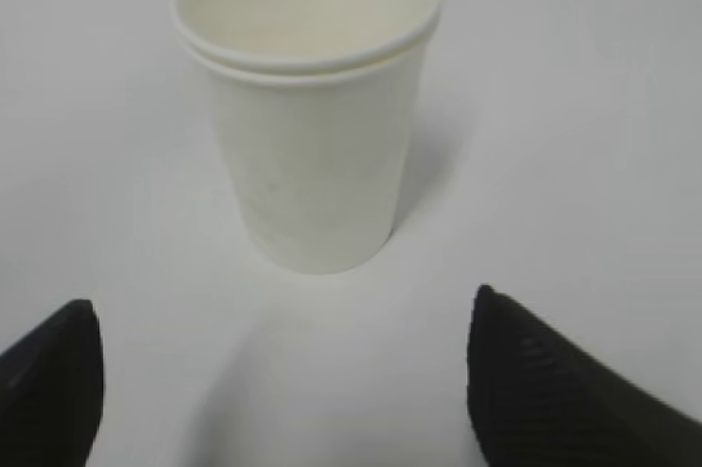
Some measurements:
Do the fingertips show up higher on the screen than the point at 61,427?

Yes.

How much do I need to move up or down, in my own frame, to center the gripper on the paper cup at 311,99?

Up by 3 centimeters.

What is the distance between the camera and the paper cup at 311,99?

Approx. 16 centimeters.

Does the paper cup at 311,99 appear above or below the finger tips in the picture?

Above.

